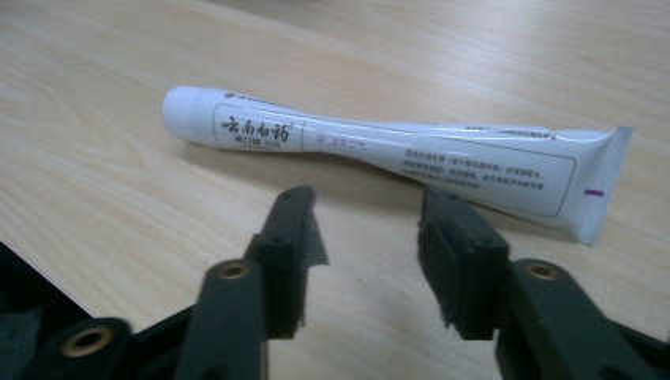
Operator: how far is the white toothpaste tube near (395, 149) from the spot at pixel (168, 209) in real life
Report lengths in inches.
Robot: 4.3
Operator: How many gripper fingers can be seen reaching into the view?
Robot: Two gripper fingers can be seen.
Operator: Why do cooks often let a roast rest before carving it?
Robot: Resting helps the meat keep its juices when it is sliced.
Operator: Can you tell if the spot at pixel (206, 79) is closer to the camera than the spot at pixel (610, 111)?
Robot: no
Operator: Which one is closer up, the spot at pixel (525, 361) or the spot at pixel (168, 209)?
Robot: spot at pixel (525, 361)
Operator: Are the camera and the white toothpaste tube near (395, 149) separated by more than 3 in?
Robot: yes
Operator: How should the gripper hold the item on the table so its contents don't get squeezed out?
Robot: Gently, with light pressure
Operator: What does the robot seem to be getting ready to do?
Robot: Pick up the tube
